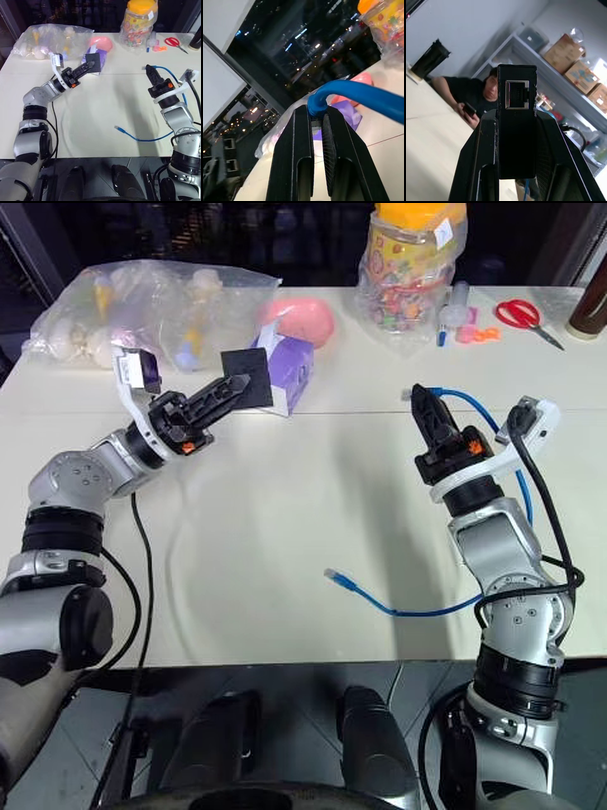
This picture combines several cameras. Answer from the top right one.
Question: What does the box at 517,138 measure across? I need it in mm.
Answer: 19

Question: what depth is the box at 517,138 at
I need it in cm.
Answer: 8.4

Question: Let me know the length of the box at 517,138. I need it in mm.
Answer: 59

